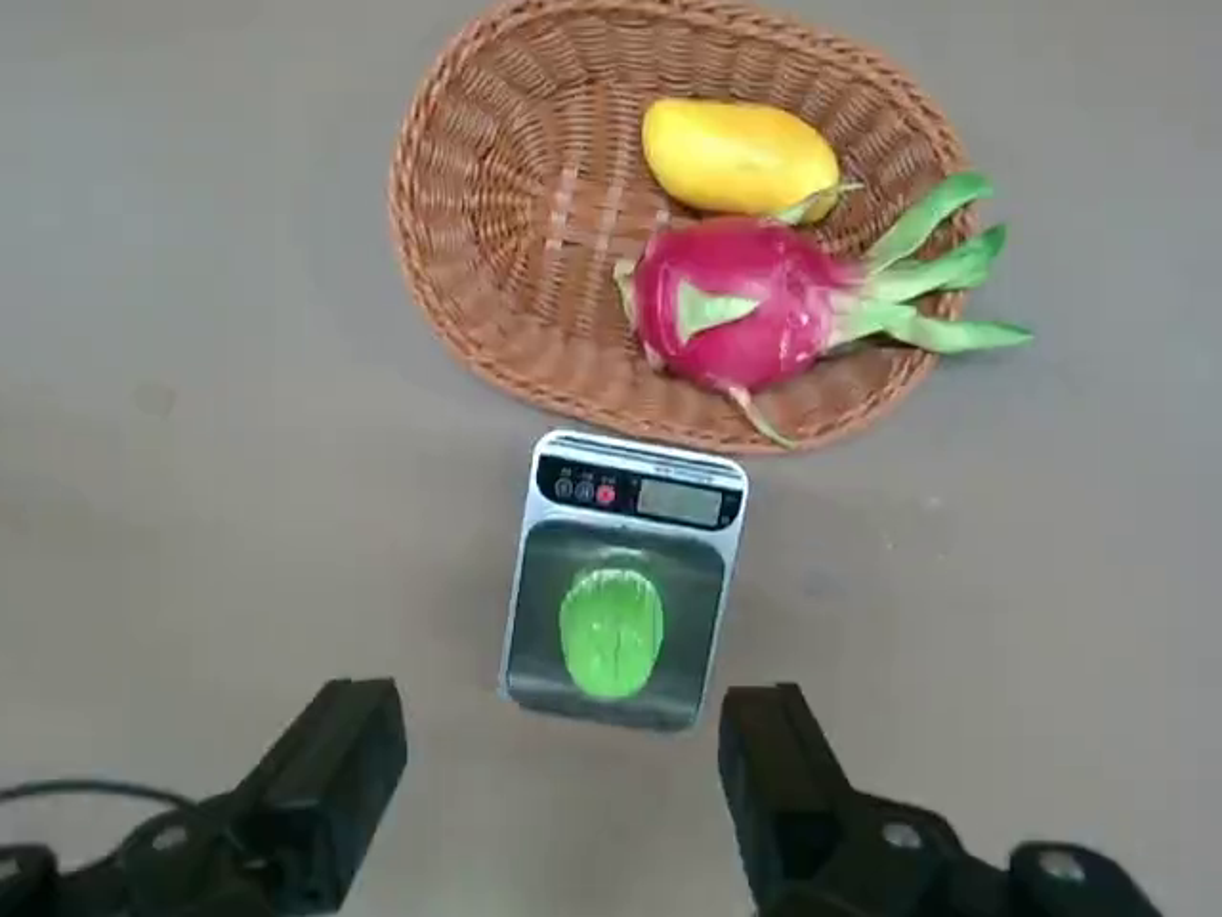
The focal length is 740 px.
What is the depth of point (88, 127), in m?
0.496
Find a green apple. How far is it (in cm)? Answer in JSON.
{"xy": [611, 627], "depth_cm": 43.8}
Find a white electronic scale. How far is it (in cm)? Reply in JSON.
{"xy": [642, 499], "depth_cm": 50.4}
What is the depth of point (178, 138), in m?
0.495
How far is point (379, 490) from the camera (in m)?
0.530
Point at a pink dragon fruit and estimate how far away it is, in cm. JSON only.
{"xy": [747, 304], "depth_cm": 36.9}
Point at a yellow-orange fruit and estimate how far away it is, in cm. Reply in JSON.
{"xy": [736, 153], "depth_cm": 41.8}
